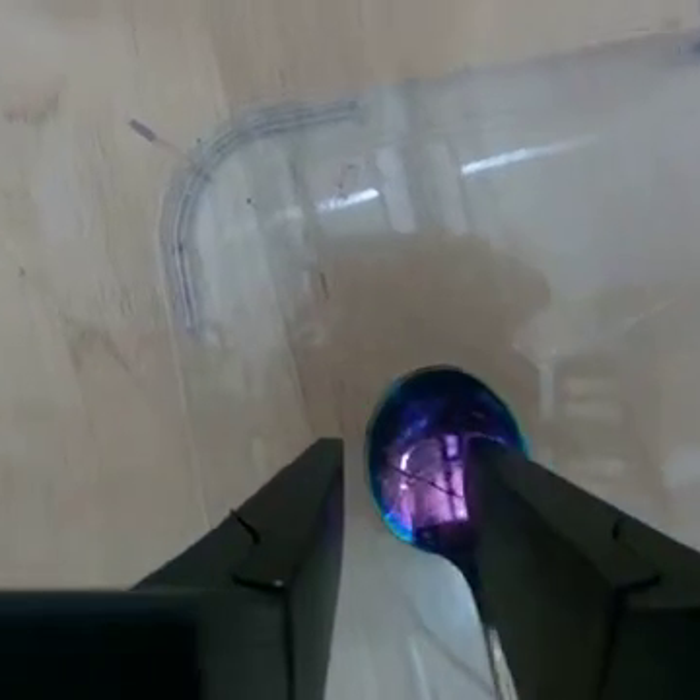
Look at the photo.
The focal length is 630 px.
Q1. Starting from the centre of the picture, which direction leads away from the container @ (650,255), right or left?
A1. Left.

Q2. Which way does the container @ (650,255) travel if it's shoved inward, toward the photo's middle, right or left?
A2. Left.

